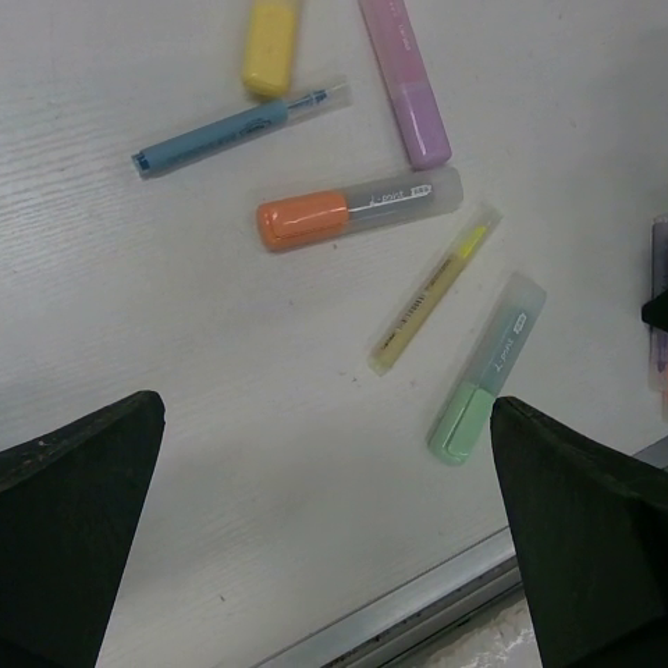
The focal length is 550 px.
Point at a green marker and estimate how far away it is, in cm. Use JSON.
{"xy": [489, 370], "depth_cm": 31.3}
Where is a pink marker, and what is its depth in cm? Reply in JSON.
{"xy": [405, 84], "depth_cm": 29.2}
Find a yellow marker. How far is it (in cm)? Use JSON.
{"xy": [270, 42], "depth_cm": 26.6}
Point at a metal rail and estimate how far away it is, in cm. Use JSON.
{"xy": [489, 585], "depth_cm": 32.9}
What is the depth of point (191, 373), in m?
0.270
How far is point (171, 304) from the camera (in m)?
0.267
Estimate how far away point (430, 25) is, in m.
0.311
